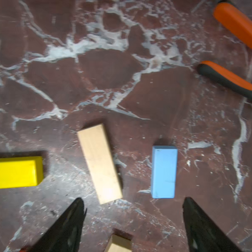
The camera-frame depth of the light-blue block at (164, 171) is 0.176 m.
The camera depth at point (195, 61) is 0.175 m.
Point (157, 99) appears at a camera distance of 0.179 m.
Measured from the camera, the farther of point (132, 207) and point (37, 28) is point (132, 207).
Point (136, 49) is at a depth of 0.171 m.
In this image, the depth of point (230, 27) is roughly 0.163 m.
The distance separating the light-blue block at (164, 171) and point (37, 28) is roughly 0.216 m.
